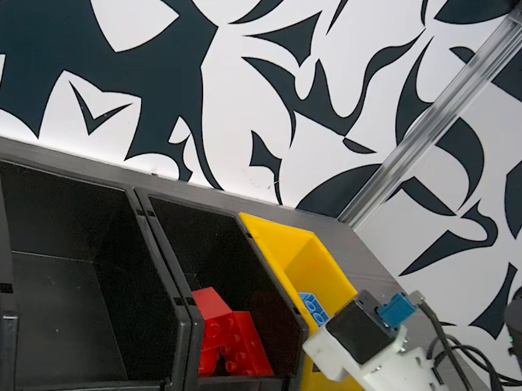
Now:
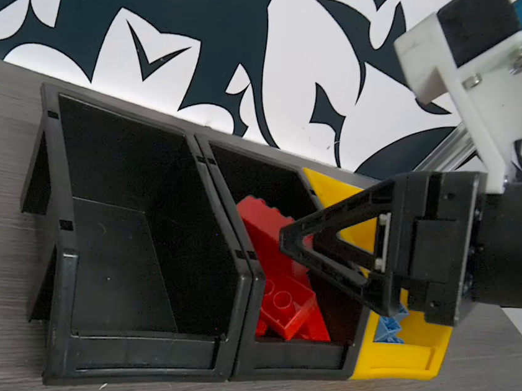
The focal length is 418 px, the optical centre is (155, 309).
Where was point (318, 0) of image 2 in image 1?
[245, 59]
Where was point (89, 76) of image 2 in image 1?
[35, 133]
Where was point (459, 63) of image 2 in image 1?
moved
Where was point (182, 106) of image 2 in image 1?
[128, 156]
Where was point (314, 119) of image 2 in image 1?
[253, 162]
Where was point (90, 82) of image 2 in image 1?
[37, 138]
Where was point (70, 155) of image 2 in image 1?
[14, 214]
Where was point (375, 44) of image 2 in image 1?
[301, 95]
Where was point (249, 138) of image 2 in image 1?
[193, 182]
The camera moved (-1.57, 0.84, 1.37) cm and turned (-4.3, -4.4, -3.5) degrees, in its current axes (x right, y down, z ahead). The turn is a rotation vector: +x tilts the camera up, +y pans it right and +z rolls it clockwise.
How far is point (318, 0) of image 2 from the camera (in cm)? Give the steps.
Same point in image 1: (245, 59)
Lens distortion: small, but non-square pixels can throw off triangulation
Estimated depth ≈ 51.2 cm
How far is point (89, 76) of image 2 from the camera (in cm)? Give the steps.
Same point in image 1: (35, 133)
Lens distortion: small, but non-square pixels can throw off triangulation
Estimated depth ≈ 50.5 cm
